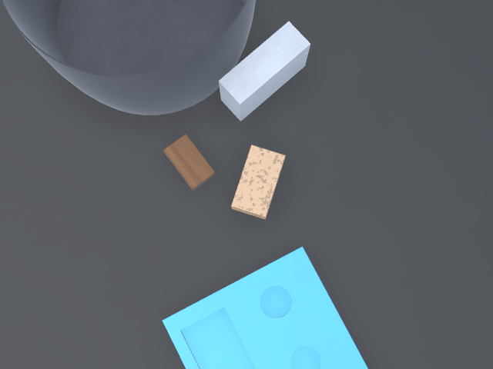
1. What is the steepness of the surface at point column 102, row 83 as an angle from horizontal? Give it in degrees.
89
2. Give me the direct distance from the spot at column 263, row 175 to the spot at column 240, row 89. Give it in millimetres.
97
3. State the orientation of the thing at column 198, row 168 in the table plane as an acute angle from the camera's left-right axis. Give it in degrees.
53
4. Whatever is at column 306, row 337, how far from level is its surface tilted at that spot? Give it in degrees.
0
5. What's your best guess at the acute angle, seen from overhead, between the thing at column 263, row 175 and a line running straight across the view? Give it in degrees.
72
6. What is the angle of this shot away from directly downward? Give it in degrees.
9
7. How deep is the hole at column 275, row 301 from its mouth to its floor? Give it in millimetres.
7
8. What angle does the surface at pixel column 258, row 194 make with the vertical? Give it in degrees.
90
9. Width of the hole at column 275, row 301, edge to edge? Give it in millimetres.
34
